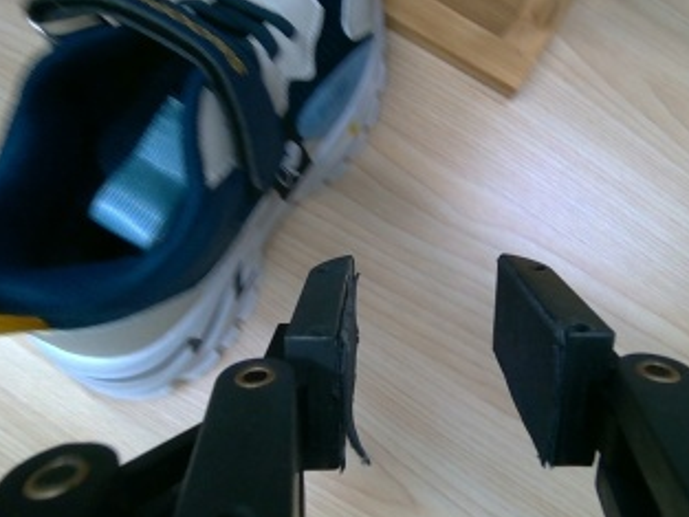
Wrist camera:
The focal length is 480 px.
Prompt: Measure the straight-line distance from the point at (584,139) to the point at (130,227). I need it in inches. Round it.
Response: I get 8 inches.

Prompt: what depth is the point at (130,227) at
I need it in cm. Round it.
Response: I'd say 17 centimetres.

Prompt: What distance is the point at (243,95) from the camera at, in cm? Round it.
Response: It's 15 centimetres away.

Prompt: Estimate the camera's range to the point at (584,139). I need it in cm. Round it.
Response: Around 23 centimetres.

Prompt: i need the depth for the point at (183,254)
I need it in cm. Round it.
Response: The camera is 15 centimetres from the point at (183,254).

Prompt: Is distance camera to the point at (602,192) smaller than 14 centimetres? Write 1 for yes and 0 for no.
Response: 0

